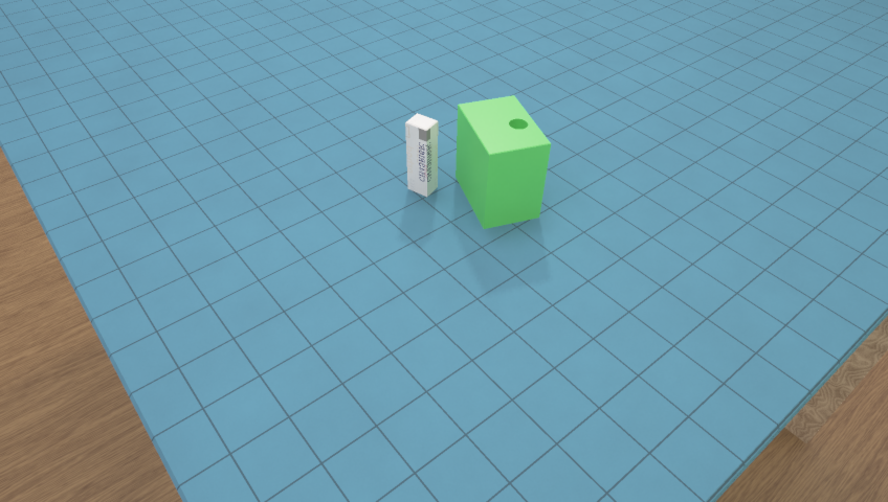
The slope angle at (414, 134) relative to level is 90 degrees.
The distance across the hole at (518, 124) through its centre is 1.3 cm.
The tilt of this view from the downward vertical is 46 degrees.
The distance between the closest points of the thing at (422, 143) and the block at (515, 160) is 1.7 cm.
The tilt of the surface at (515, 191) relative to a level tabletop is 90 degrees.
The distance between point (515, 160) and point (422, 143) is 6.8 cm.
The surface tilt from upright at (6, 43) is 90 degrees.
